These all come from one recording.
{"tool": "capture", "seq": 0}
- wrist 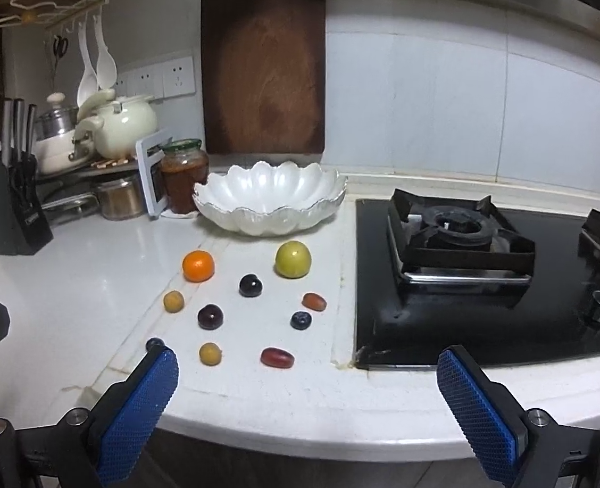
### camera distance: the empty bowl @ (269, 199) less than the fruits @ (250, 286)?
No

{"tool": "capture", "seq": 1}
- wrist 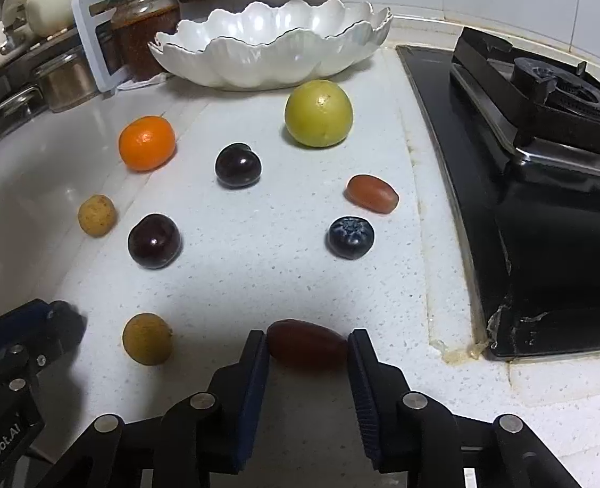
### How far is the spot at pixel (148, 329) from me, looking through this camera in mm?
121 millimeters

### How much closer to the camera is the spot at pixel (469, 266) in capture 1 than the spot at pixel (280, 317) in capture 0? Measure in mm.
219 millimeters

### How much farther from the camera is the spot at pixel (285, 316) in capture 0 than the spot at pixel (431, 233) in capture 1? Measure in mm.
202 millimeters

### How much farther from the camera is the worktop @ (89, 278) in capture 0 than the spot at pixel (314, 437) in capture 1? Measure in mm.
343 millimeters

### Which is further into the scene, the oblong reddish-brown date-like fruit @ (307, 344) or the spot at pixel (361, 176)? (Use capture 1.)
The spot at pixel (361, 176)

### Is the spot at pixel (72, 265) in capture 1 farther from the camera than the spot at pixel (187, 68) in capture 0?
No

